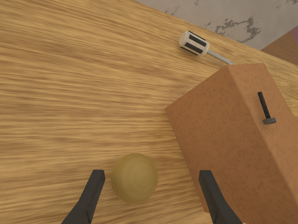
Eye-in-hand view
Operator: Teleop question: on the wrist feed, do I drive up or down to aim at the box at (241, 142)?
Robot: up
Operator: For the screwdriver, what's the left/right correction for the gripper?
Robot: 7.5cm to the right
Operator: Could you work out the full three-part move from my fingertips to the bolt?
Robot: 8.1cm to the right, 5.3cm up, 0.8cm forward
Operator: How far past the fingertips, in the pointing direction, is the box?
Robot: 0.6cm
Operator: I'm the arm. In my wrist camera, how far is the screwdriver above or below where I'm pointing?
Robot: 9.6cm up
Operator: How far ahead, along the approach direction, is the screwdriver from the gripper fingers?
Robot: 17.0cm
